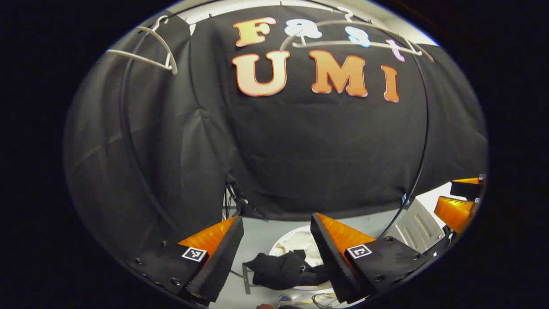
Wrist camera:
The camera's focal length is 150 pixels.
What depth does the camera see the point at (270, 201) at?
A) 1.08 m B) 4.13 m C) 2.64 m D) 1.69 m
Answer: A) 1.08 m
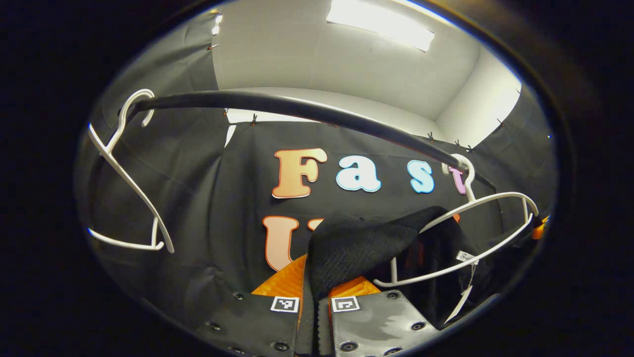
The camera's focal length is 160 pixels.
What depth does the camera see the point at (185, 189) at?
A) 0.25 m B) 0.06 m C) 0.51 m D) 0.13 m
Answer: C) 0.51 m
